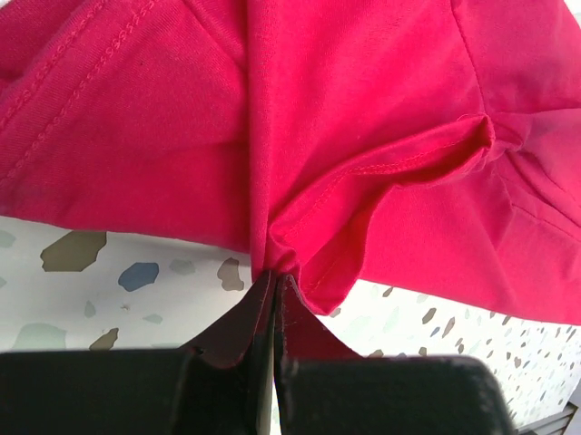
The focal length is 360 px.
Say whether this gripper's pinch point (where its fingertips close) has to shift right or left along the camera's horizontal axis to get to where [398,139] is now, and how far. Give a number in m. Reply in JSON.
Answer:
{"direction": "right", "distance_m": 0.058}

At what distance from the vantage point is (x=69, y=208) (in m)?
0.11

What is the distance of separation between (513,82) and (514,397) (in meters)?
0.45

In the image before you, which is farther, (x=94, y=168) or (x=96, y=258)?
(x=96, y=258)

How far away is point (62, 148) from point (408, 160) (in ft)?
0.47

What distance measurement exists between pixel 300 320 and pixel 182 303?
8.4 centimetres

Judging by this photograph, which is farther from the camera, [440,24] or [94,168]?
[440,24]

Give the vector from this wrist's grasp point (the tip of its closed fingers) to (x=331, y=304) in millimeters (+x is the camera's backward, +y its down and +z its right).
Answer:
(-29, 17, 26)

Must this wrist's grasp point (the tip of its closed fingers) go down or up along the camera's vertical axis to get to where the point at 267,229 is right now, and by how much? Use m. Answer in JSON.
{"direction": "up", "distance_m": 0.021}

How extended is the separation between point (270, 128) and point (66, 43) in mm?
63

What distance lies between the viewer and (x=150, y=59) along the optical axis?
0.10 m

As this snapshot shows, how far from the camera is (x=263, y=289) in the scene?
11.9 cm

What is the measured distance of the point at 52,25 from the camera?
0.10 m

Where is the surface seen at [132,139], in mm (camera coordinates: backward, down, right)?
(-113, -26, -53)

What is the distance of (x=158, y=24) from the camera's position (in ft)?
0.32

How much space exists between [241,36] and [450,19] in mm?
109

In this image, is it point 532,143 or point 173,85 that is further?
point 532,143

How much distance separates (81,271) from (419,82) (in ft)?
0.55

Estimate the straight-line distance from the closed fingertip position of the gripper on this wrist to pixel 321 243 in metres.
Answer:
0.03

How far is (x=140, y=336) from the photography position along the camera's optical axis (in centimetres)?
15.2

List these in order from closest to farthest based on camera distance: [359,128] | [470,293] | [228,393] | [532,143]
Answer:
[228,393] → [359,128] → [532,143] → [470,293]

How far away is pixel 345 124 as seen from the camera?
0.499 ft

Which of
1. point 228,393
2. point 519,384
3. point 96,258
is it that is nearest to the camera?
point 228,393

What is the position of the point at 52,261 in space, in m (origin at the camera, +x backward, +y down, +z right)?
(-0.125, 0.015, -0.087)

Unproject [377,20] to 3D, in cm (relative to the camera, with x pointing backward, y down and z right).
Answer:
(-14.0, -8.0, 3.2)

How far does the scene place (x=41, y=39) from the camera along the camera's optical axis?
0.10 metres

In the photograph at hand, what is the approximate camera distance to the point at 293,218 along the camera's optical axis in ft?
0.50
